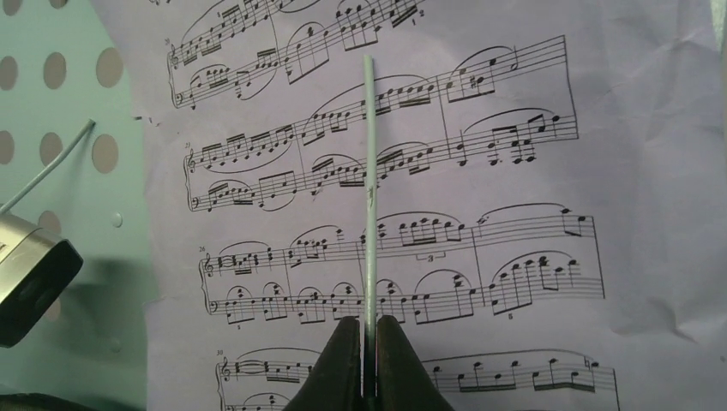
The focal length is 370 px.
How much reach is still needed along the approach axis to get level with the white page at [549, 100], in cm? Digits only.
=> 4.5
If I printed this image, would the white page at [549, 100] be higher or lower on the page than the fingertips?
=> higher
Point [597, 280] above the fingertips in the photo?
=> yes
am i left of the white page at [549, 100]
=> yes
